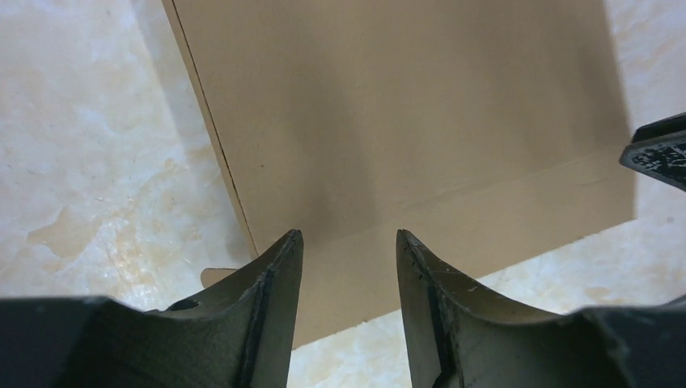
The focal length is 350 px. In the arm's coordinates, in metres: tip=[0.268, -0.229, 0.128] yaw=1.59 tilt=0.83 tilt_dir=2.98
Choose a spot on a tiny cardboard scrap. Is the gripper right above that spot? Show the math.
Tiny cardboard scrap: at (420, 116)
Spot straight below the gripper: (330, 223)
Offset right in the image ≈ 0.051 m
Offset up in the image ≈ 0.062 m
Image right, in the arm's axes = (cos(yaw), sin(yaw)) = (cos(1.59), sin(1.59)) = (-0.019, 1.000)
Image up, in the arm's axes = (-sin(yaw), cos(yaw)) = (-1.000, -0.019)
Move = offset right × image right + offset up × image up = 0.051 × (-0.019, 1.000) + 0.062 × (-1.000, -0.019) = (-0.063, 0.050) m
Target = tip + move = (0.268, -0.229) + (-0.063, 0.050) = (0.205, -0.179) m
Length of the move = √((-0.063)² + 0.050²) = 0.080 m
Lined up (within 0.02 m)? 0.080 ≥ 0.02, so no
